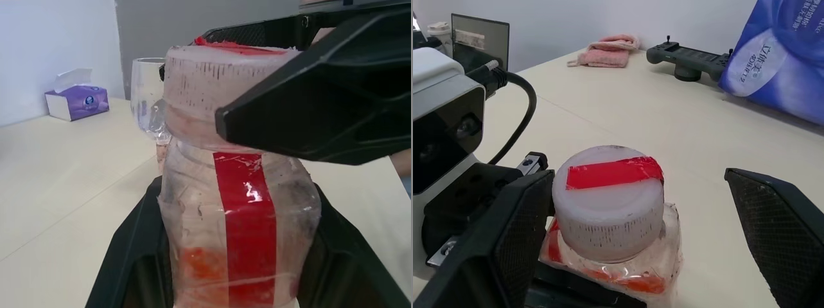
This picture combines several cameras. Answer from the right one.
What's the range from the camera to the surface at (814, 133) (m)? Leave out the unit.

0.432

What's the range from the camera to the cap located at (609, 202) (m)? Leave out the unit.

0.088

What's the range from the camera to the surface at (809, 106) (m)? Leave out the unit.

0.408

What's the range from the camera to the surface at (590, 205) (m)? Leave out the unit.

0.087

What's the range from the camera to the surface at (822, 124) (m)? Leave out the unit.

0.409

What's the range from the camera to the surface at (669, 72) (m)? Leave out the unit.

0.645

